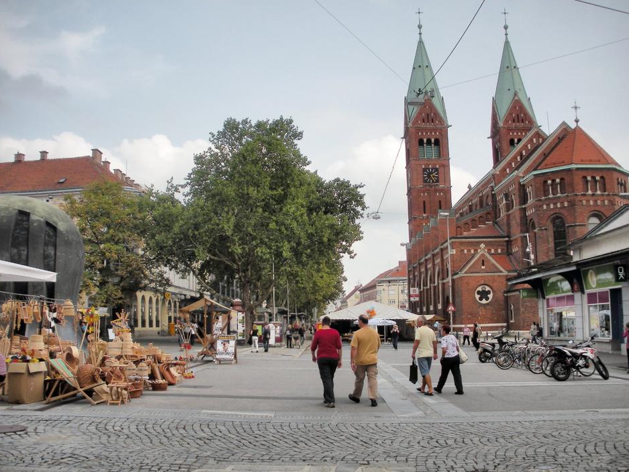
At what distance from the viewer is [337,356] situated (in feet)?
37.9

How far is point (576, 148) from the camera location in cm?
5691

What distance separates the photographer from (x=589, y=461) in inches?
258

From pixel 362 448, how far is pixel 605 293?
814 inches

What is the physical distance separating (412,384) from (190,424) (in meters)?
7.51

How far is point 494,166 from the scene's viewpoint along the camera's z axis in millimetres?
76036

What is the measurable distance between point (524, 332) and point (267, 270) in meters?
24.8

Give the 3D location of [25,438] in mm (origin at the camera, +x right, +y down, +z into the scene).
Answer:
(-3614, 2530, 7855)

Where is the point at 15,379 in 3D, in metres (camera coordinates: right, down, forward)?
(-5.24, 2.52, 10.99)

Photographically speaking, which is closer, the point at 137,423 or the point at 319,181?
the point at 137,423

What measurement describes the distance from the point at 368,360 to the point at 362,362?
111 mm

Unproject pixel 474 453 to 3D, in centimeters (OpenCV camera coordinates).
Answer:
(182, 246, 709)

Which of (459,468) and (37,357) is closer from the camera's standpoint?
(459,468)

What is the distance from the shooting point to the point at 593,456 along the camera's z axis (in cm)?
677

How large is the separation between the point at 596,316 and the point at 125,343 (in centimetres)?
1983

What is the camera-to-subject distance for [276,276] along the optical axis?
4549 centimetres

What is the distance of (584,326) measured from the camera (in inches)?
1059

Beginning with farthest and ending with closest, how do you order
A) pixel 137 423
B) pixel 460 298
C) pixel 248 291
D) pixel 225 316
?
pixel 460 298 → pixel 248 291 → pixel 225 316 → pixel 137 423

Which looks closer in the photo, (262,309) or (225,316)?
(225,316)

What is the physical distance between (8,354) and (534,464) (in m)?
10.0

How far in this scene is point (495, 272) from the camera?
60.2 meters

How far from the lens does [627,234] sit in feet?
81.3

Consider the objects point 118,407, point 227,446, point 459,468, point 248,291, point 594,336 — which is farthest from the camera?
point 248,291
